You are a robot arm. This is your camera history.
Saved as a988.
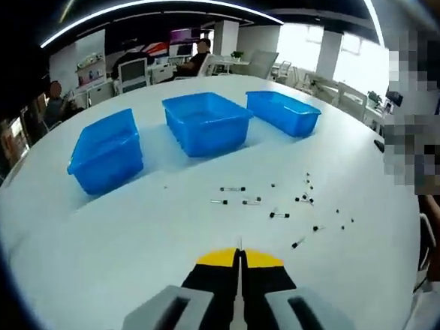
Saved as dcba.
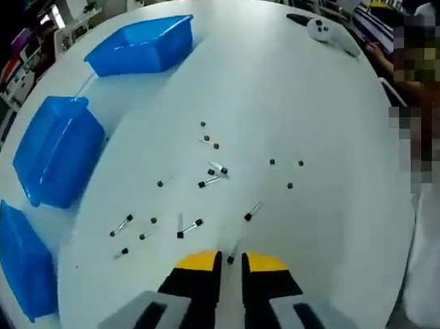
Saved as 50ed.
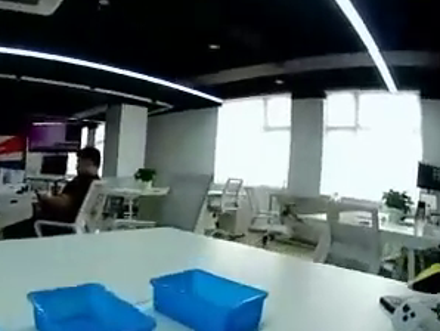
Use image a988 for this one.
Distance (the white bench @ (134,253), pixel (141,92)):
76.4 centimetres.
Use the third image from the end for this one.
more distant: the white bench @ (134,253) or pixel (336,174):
Pixel (336,174).
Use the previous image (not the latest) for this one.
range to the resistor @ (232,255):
12.0 centimetres.
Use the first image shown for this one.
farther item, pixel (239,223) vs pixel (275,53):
Pixel (275,53).
